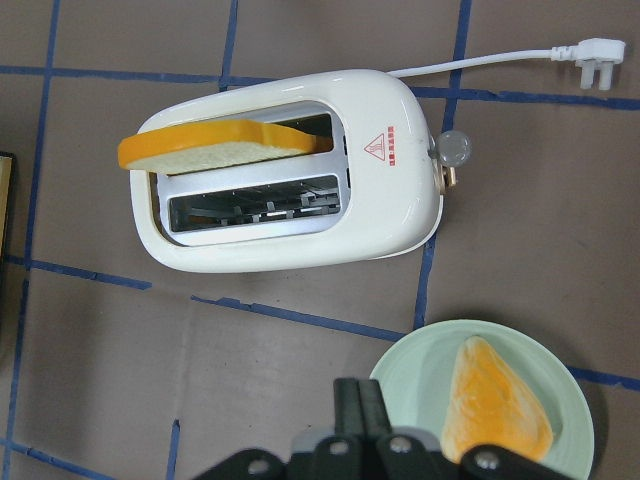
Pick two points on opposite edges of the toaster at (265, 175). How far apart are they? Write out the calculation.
Physical size ≈ 22.4 cm
Edges: (131, 193), (438, 154)
Size in the image = sqrt((438 - 131)^2 + (193 - 154)^2) = 309 px
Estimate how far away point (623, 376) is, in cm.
39.8
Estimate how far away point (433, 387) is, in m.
0.437
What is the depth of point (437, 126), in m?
0.441
